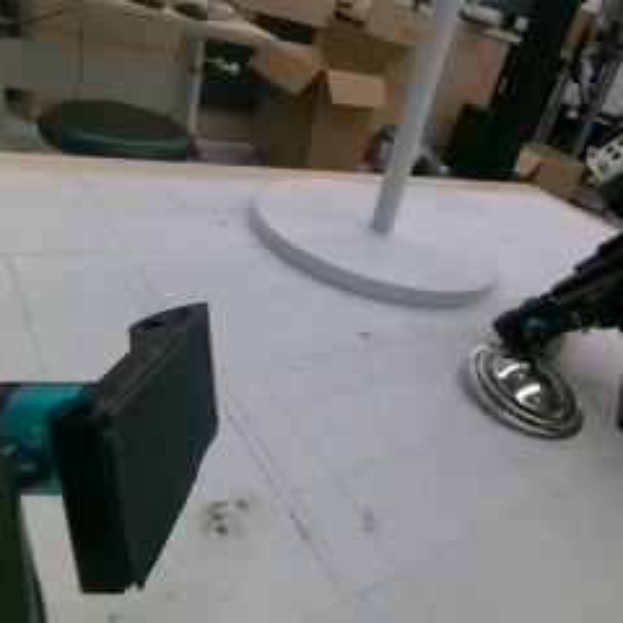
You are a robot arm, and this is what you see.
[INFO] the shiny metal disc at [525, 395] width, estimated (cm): 6.9
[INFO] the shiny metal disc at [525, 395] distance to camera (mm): 312
